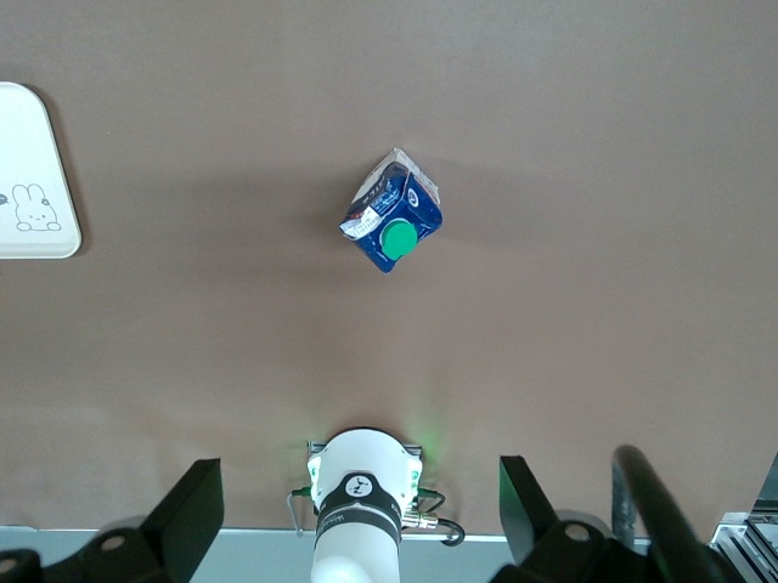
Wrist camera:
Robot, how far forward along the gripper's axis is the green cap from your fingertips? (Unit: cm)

roughly 26.9 cm

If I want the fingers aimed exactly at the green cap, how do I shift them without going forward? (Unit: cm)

right: 1.9 cm, up: 7.9 cm

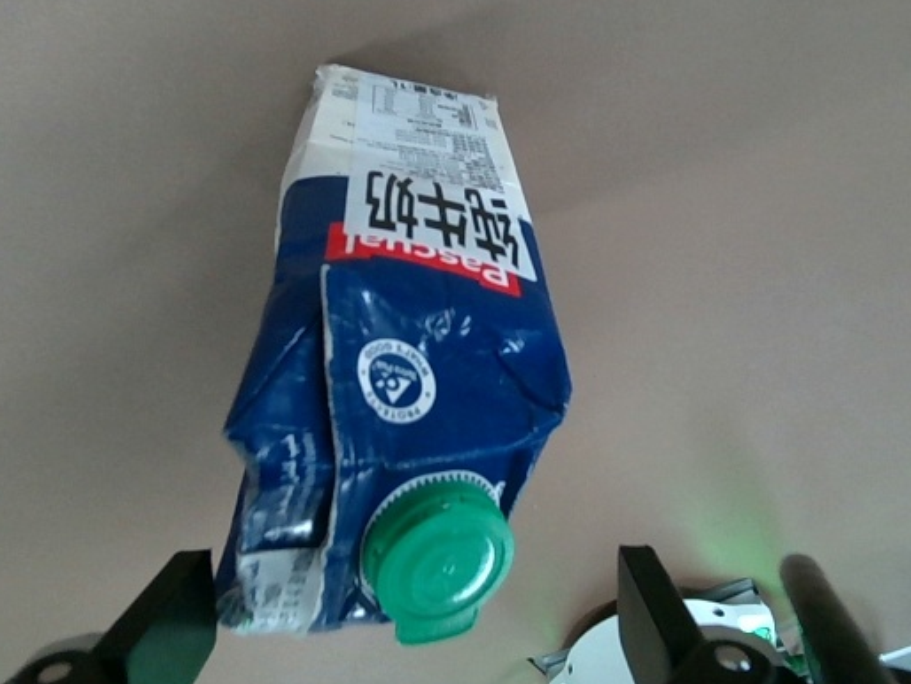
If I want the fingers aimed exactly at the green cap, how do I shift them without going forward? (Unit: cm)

right: 0.6 cm, up: 1.6 cm

